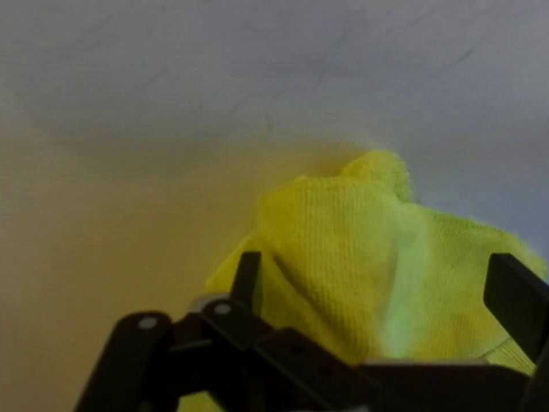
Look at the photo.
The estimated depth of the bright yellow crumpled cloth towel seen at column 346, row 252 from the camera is 15.7cm.
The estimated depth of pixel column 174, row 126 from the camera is 19.8cm.
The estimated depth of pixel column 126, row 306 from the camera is 24.7cm.
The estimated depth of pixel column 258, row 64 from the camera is 18.4cm.
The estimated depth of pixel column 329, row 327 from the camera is 15.6cm.
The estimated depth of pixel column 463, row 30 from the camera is 17.4cm.
